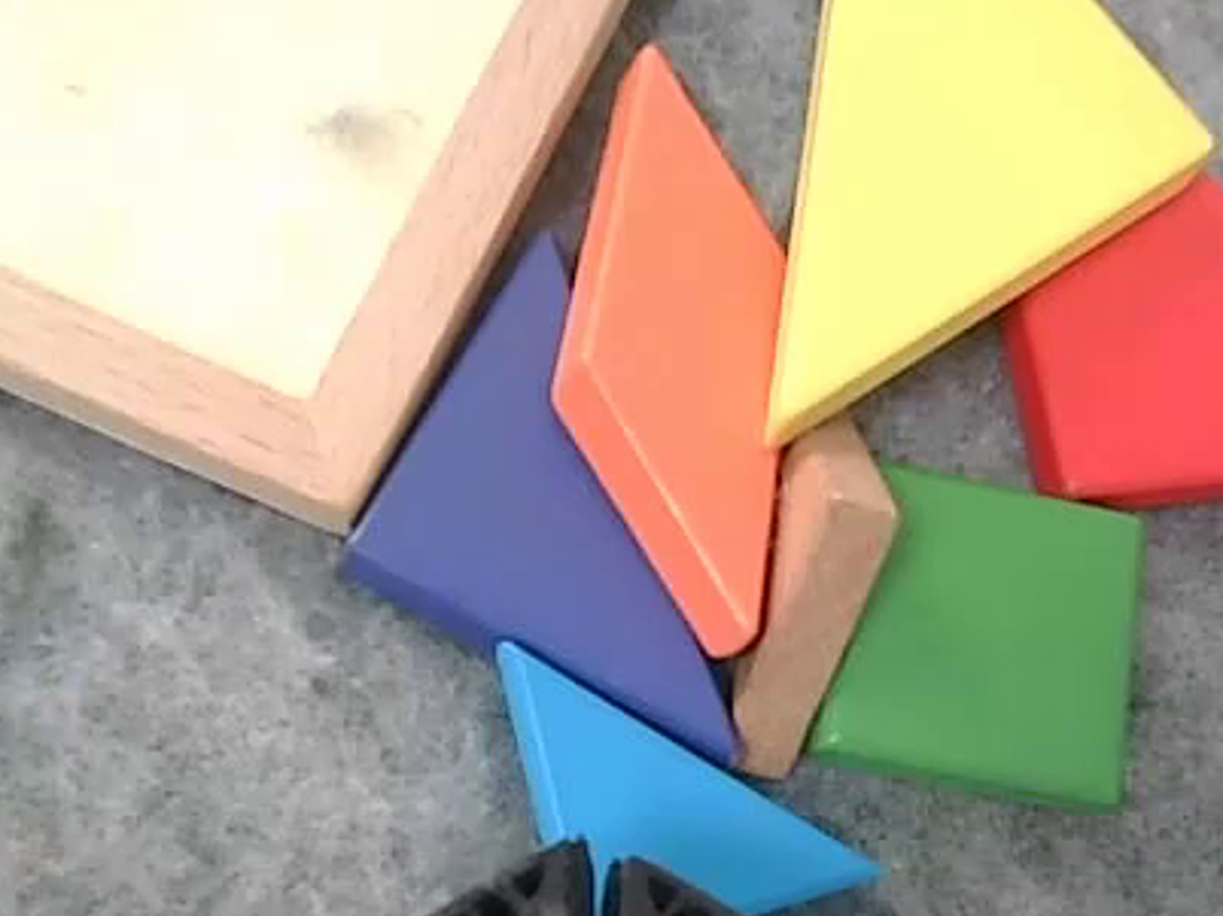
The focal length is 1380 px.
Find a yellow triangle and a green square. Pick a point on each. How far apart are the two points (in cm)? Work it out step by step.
Yellow triangle: at (993, 129), depth: about 16.7 cm
Green square: at (987, 671), depth: about 15.9 cm
Offset across the image: about 6.5 cm
Depth offset = 16.7 - 15.9 = 0.8 cm
Straight-line distance = sqrt(offset across the image^2 + depth offset^2) = sqrt(6.5^2 + 0.8^2) = 6.5 cm
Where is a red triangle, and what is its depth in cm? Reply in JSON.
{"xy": [1203, 363], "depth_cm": 17.2}
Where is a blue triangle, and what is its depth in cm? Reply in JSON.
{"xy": [616, 783], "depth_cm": 14.5}
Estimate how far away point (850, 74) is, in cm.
16.6
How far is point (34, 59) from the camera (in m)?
0.162
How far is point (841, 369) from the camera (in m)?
0.156
